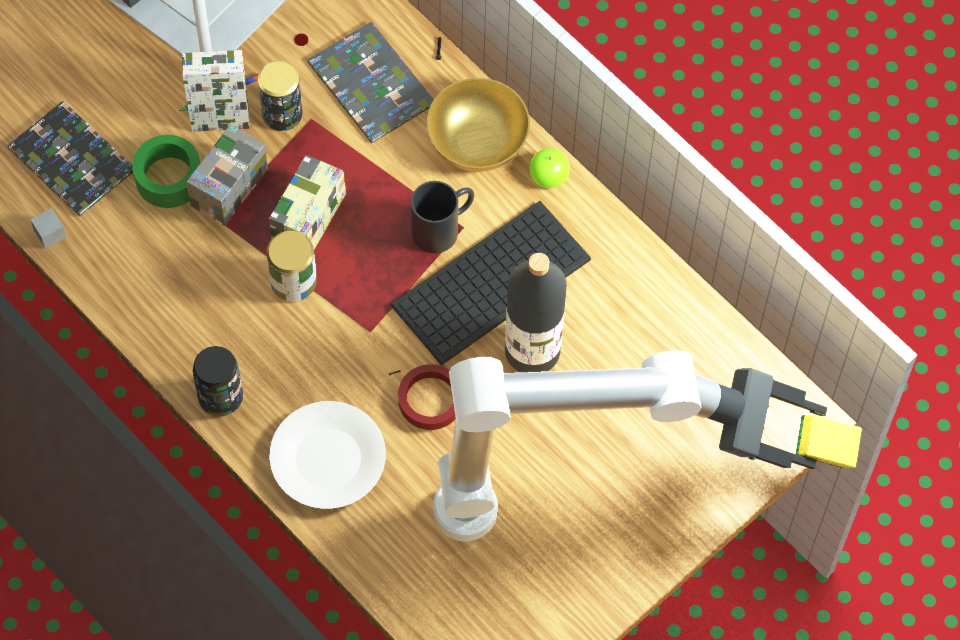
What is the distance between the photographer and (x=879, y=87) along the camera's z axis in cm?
545.1

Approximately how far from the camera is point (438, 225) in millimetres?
4251

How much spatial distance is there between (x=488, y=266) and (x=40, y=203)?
28.71 inches

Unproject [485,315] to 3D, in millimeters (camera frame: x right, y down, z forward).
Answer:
(9, -7, 4277)

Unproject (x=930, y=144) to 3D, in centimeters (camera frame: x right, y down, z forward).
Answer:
(89.4, -34.8, 539.7)

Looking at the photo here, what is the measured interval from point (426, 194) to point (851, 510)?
0.979 metres

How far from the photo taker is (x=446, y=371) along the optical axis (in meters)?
4.227

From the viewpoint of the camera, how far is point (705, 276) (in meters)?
4.525

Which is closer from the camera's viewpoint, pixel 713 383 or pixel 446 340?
pixel 713 383

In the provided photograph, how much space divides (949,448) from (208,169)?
63.81 inches

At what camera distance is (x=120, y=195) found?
4377mm

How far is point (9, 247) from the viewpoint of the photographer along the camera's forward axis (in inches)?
207.60

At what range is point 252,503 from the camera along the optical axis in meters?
5.054

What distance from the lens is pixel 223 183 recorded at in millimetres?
4292

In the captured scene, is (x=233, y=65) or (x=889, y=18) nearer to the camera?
(x=233, y=65)

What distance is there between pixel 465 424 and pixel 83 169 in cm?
97.6

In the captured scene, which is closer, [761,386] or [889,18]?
[761,386]
